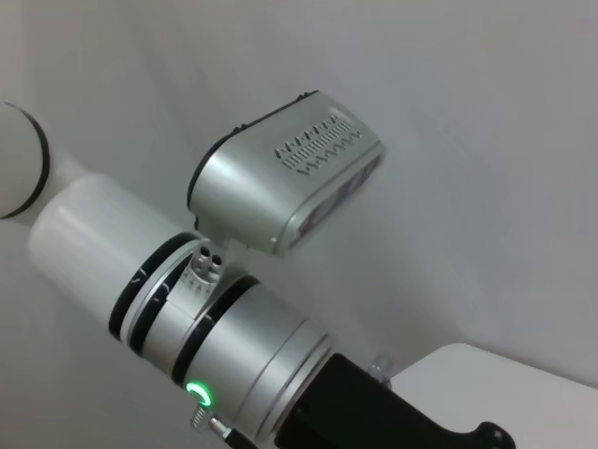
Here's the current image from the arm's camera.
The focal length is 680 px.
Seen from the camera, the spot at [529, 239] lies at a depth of 633 mm.
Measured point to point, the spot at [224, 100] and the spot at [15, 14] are 392 mm apart.
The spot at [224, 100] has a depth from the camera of 1053 mm.
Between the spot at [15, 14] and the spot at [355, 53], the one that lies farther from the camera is the spot at [15, 14].
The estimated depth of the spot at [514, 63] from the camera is 527 mm.
